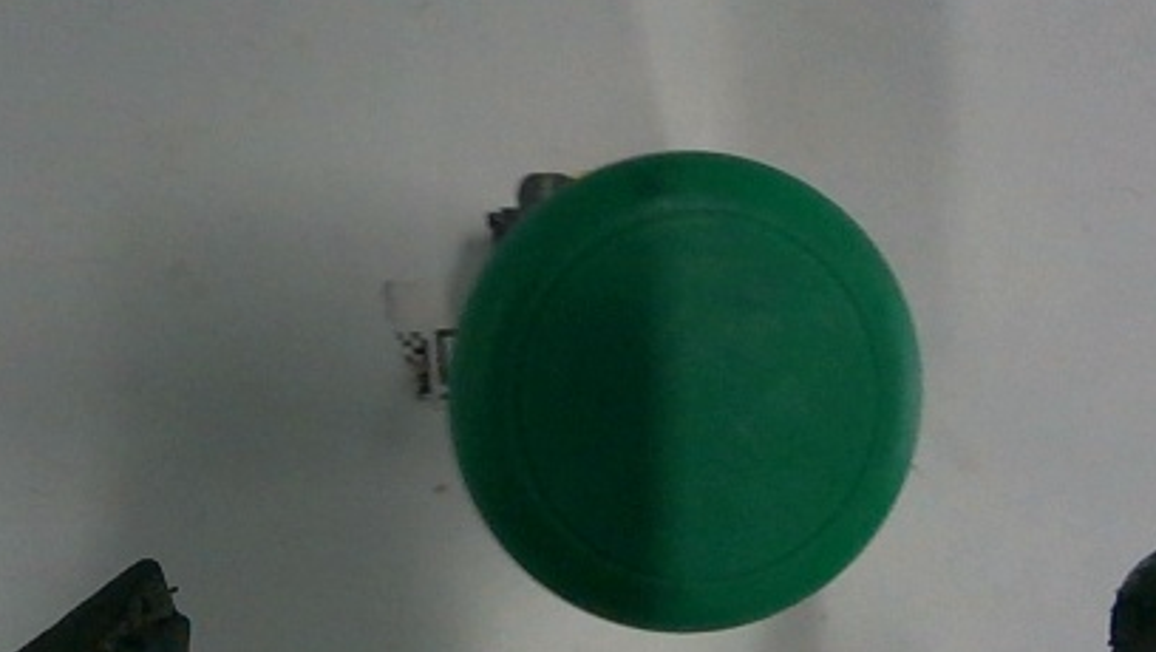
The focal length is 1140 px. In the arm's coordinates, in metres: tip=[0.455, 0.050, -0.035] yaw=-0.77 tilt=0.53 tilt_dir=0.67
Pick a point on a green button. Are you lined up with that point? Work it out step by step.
Green button: at (687, 386)
Spot straight below the gripper: (649, 608)
Error right in the image ≈ 0.001 m
Error up in the image ≈ 0.019 m
Image right, in the arm's axes = (cos(yaw), sin(yaw)) = (cos(-0.77), sin(-0.77)) = (0.718, -0.696)
Image up, in the arm's axes = (-sin(yaw), cos(yaw)) = (0.696, 0.718)
Move = error right · image right + error up · image up = 0.001 · (0.718, -0.696) + 0.019 · (0.696, 0.718) = (0.014, 0.013) m
New position = tip + move = (0.455, 0.050) + (0.014, 0.013) = (0.469, 0.063) m
Distance to move = √(0.014² + 0.013²) = 0.019 m
Lined up (within 0.02 m)? 0.019 < 0.02, so yes
